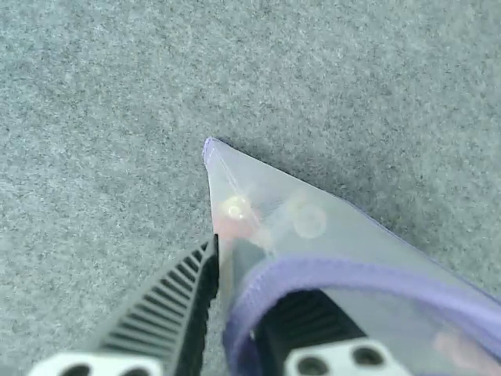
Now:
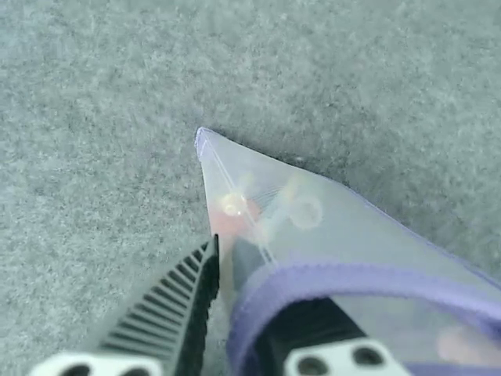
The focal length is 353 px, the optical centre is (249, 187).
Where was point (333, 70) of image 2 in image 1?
[401, 135]
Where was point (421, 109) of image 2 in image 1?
[477, 190]
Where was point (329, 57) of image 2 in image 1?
[401, 121]
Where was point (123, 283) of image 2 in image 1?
hidden
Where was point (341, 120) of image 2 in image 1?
[399, 184]
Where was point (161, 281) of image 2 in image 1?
on the gripper
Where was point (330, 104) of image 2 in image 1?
[392, 166]
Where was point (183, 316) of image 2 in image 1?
on the gripper
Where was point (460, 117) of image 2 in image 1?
out of view
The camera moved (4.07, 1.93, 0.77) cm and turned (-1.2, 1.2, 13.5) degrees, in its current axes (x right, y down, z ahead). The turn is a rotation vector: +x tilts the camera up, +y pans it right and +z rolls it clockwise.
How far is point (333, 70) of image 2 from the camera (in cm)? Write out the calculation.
In image 1: (401, 135)
Lens distortion: small
Without the rotation = (401, 135) rotated by (1.2, -1.2, -13.5) degrees = (376, 95)
Disparity in x = 376 - 333 = 43 px
Pixels from centre = 376 - 249 = 127 px
Depth = (focal length * move right - pixels from centre * move ahead) / disparity = (353 * 4.07 - 127 * 0.77) / 43 = (1436.71 - 97.79) / 43 = 1338.92 / 43 = 31.1 cm
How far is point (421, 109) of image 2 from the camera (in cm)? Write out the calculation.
In image 1: (477, 190)
Lens distortion: small
Without the rotation = (477, 190) rotated by (1.2, -1.2, -13.5) degrees = (461, 131)
Disparity in x = 461 - 421 = 40 px
Pixels from centre = 461 - 249 = 212 px
Depth = (focal length * move right - pixels from centre * move ahead) / disparity = (353 * 4.07 - 212 * 0.77) / 40 = (1436.71 - 163.24) / 40 = 1273.47 / 40 = 31.8 cm
